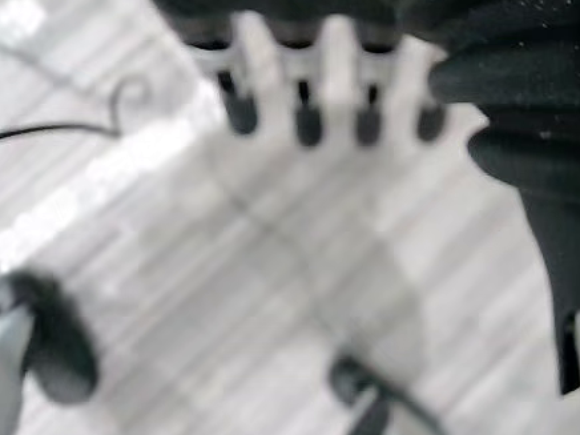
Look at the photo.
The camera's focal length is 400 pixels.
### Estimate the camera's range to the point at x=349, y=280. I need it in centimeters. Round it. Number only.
55

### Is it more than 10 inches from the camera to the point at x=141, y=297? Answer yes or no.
Yes

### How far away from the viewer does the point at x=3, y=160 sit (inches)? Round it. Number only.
23

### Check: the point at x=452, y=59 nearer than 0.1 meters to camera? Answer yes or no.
Yes

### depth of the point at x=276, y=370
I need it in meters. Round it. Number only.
0.54

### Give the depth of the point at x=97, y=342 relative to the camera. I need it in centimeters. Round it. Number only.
56

